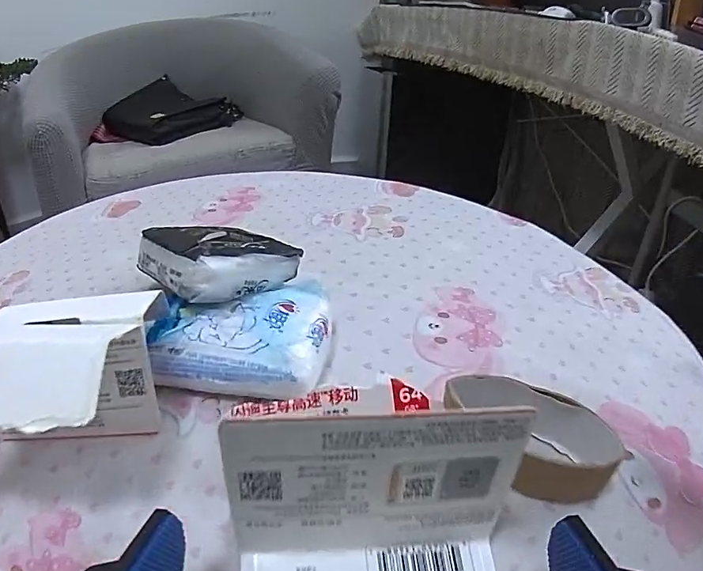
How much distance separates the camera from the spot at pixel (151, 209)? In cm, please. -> Approximately 33.4 cm.
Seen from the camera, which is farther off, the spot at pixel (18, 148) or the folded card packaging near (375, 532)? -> That would be the spot at pixel (18, 148).
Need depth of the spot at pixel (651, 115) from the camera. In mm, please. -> 658 mm or so.
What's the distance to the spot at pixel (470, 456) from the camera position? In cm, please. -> The camera is 11.0 cm from the spot at pixel (470, 456).
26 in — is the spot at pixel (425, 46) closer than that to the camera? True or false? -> false
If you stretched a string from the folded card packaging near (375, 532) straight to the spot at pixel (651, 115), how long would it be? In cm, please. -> Straight line: 80.9 cm.
